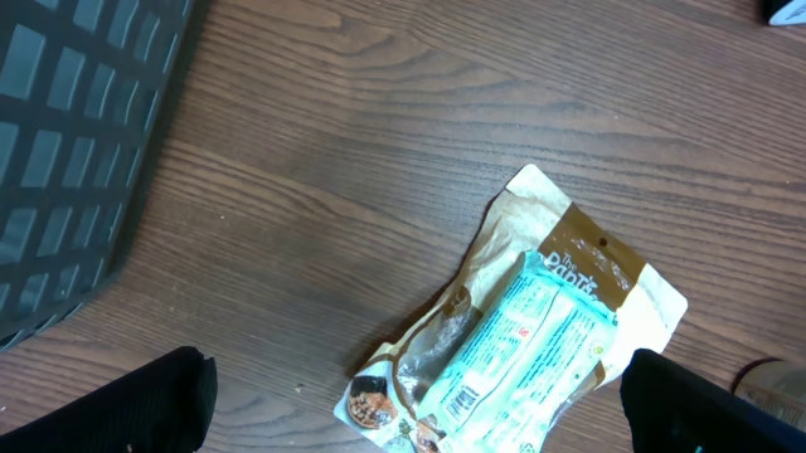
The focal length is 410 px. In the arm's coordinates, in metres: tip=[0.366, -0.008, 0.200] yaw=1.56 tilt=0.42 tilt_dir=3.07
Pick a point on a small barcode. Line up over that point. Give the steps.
Small barcode: at (462, 403)
Going straight down, the gripper lands at: (394, 262)
Error right in the image: about 0.043 m
Error up in the image: about -0.083 m
Image right, in the arm's axes = (cos(yaw), sin(yaw)) = (cos(1.56), sin(1.56)) = (0.011, 1.000)
Image up, in the arm's axes = (-sin(yaw), cos(yaw)) = (-1.000, 0.011)
Move = error right * image right + error up * image up = 0.043 * (0.011, 1.000) + (-0.083) * (-1.000, 0.011) = (0.083, 0.042) m
Goal = tip + move = (0.366, -0.008) + (0.083, 0.042) = (0.449, 0.034) m
Distance to move = sqrt(0.083^2 + 0.042^2) = 0.093 m
Lined up to begin with (within 0.02 m)? 0.093 >= 0.02, so no
